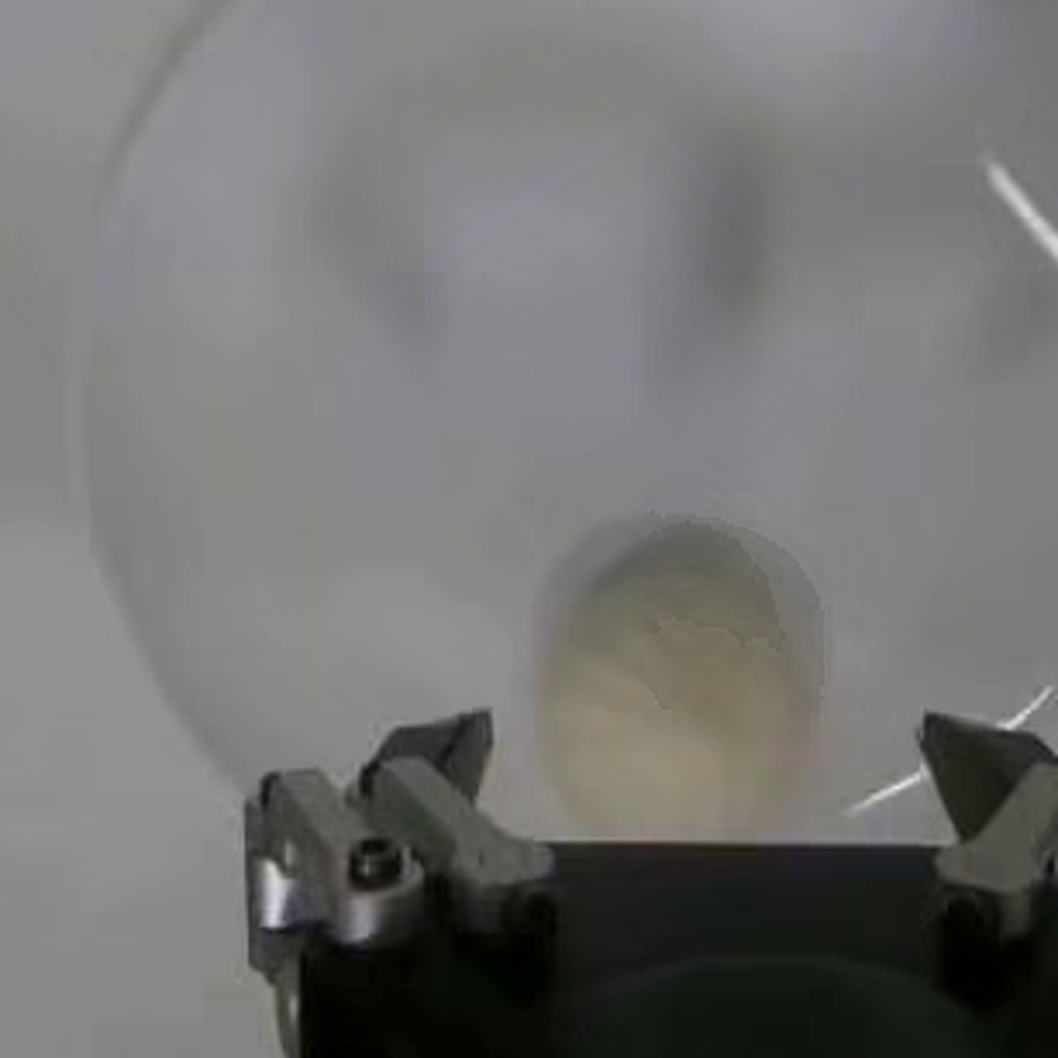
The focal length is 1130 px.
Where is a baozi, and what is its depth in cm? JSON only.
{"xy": [680, 670], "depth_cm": 34.3}
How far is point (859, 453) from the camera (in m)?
0.355
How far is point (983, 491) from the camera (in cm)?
35.8
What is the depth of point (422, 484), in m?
0.331
